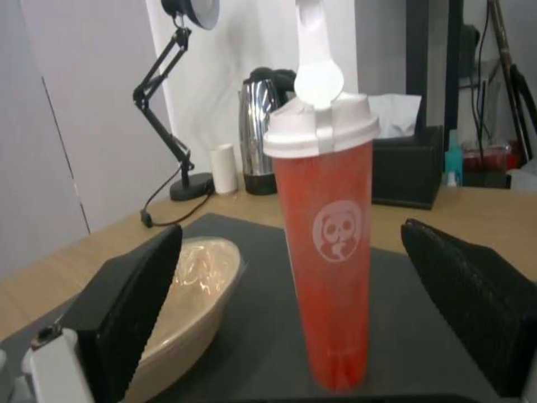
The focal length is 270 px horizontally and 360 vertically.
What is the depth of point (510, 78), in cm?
208.2
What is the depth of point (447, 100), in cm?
107.3
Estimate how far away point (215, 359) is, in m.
0.302
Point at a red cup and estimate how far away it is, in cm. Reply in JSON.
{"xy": [323, 189], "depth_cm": 18.1}
